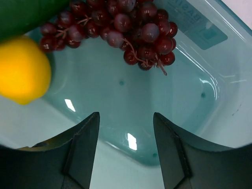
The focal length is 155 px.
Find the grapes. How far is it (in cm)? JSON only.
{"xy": [130, 27], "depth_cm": 16.9}
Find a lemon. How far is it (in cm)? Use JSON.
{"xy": [21, 71], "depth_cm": 17.2}
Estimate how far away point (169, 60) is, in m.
0.208
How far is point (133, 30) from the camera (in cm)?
17.7
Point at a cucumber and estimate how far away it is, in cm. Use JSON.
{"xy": [23, 13], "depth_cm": 15.7}
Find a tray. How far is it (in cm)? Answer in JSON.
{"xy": [204, 82], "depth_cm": 24.6}
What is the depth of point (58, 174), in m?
0.063
